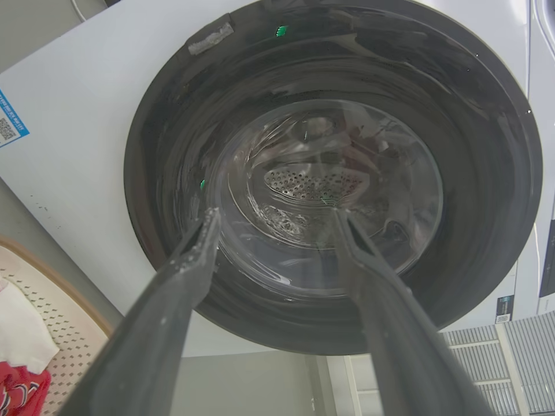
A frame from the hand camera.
1. What's the camera's distance to the point at column 215, row 16?
Around 11 in.
2. From where this photo was taken, how far away is the point at column 550, row 38?
Around 10 in.
3. What's the depth of the point at column 216, row 309 in this frame?
Around 18 in.
